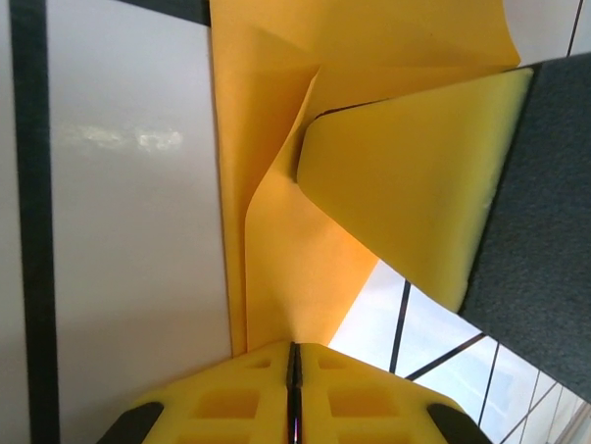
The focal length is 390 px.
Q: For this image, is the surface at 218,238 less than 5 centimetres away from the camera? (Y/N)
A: N
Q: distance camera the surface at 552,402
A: 33.9 centimetres
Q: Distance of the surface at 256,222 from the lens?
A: 7.8 centimetres
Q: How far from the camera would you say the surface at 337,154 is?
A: 7.1 centimetres
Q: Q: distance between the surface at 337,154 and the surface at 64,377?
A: 5.9 centimetres
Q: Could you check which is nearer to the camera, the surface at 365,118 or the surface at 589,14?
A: the surface at 365,118
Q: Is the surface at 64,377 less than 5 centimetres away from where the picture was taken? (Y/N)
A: N
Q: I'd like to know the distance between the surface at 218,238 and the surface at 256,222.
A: 0.9 centimetres
